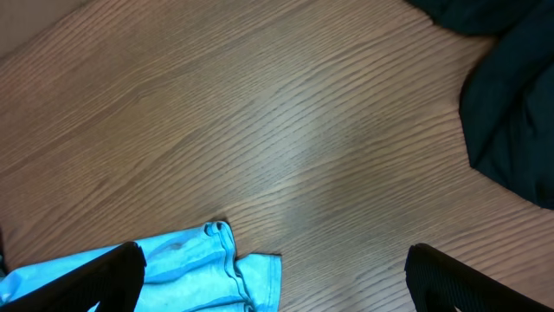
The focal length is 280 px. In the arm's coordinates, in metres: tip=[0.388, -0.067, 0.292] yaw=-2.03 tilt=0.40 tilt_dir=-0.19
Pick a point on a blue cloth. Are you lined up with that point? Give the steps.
Blue cloth: pixel (196, 281)
Spot straight below the gripper: (299, 169)
Error right in the image: about -0.147 m
Error up in the image: about -0.165 m
Image right, in the arm's axes = (cos(yaw), sin(yaw)) = (cos(-2.03), sin(-2.03)) = (-0.443, -0.896)
Image up, in the arm's axes = (-sin(yaw), cos(yaw)) = (0.896, -0.443)
Move = error right * image right + error up * image up = -0.147 * (-0.443, -0.896) + (-0.165) * (0.896, -0.443) = (-0.083, 0.205) m
Goal = tip + move = (0.388, -0.067) + (-0.083, 0.205) = (0.305, 0.138) m
Length of the move = sqrt((-0.083)^2 + 0.205^2) = 0.221 m
Lined up (within 0.02 m)? 0.221 >= 0.02, so no
